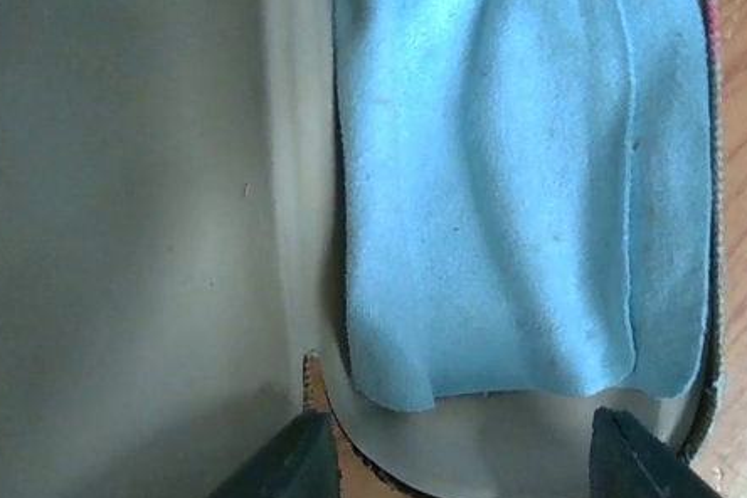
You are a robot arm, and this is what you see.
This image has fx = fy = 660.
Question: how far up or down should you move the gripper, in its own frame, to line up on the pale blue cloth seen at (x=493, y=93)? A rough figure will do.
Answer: up 4 cm

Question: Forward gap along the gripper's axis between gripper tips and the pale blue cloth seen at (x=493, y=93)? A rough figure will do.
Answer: 4 cm

